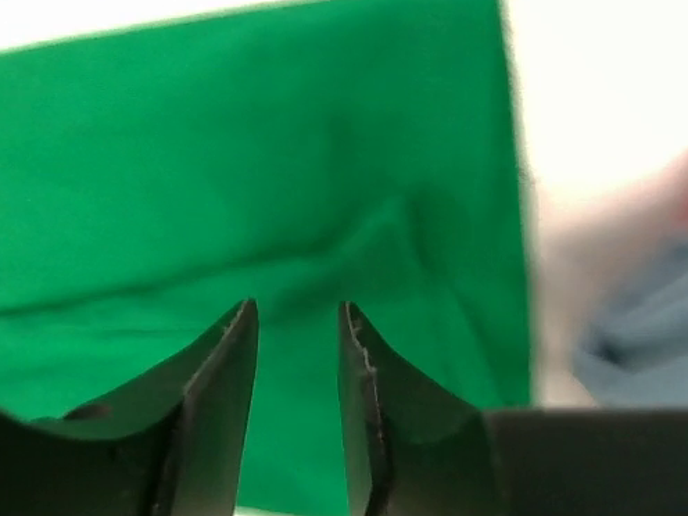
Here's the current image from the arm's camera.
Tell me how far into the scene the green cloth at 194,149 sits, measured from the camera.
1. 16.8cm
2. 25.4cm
1. 16.8cm
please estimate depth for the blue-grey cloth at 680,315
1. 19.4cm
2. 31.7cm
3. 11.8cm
3. 11.8cm
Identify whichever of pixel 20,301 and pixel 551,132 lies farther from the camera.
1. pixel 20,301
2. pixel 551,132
1. pixel 20,301
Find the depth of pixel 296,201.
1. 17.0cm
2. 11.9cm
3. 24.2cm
1. 17.0cm
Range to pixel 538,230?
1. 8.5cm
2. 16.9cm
2. 16.9cm
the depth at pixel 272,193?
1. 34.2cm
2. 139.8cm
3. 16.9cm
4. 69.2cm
3. 16.9cm
